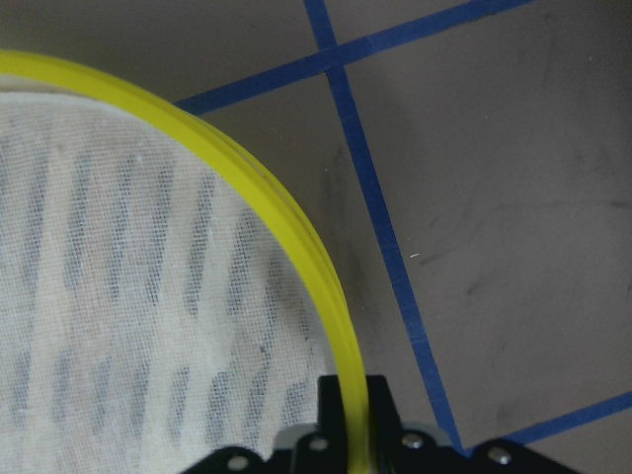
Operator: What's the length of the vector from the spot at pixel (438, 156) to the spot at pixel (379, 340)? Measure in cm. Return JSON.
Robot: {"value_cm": 10.6}
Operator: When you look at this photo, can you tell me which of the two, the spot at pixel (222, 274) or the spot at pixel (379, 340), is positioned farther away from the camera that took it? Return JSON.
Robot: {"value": "spot at pixel (379, 340)"}
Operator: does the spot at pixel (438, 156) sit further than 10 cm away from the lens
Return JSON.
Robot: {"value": true}
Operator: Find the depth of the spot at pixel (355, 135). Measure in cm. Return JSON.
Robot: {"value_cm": 24.2}
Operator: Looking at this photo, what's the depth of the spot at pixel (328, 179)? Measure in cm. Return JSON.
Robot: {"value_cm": 24.4}
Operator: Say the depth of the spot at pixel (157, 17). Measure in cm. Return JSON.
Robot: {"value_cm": 23.1}
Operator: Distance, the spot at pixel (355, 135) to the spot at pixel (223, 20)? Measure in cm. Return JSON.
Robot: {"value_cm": 8.9}
